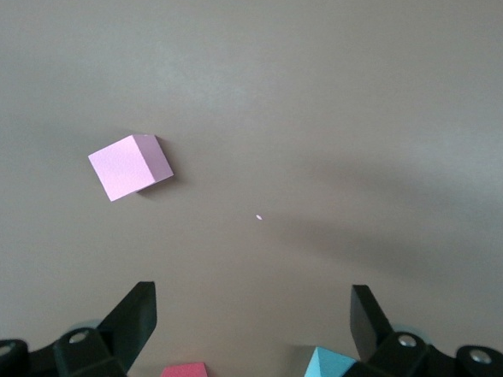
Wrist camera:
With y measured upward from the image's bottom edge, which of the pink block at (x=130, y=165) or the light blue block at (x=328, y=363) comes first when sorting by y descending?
the pink block
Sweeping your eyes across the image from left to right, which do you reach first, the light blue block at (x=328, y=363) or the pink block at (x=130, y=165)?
the pink block
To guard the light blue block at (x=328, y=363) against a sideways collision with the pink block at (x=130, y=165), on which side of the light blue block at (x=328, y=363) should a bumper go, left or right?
left
